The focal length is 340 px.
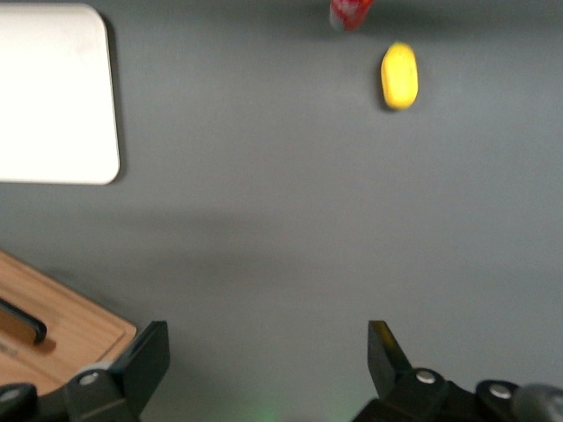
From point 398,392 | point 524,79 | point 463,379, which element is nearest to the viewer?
point 398,392

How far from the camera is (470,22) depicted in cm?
47.9

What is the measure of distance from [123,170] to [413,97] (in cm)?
46.3

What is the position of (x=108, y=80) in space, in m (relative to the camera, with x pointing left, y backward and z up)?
(0.274, -0.520, 0.203)

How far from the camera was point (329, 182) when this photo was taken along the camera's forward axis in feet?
1.78

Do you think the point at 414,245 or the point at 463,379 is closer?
the point at 414,245

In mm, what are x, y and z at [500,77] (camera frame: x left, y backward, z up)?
(-316, -495, 197)

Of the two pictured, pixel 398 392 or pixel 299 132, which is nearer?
pixel 398 392

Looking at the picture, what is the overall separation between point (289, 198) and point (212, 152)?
144mm

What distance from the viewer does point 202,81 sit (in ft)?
1.69

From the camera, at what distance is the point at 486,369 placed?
61.0cm

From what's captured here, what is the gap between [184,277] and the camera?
0.59m

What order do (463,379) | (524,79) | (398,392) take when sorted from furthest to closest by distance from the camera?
1. (463,379)
2. (524,79)
3. (398,392)

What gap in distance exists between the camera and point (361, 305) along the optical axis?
1.941ft

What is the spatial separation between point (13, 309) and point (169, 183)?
0.30 meters

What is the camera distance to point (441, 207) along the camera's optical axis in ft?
1.78

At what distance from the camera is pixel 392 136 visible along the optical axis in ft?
1.71

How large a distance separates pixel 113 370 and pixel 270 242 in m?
0.47

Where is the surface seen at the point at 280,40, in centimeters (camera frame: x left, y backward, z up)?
(0.8, -49.7, 25.2)

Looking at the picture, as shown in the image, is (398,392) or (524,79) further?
(524,79)

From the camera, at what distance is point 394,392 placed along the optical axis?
0.293 feet

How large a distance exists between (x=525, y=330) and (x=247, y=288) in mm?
493

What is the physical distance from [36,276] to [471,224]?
0.76 m
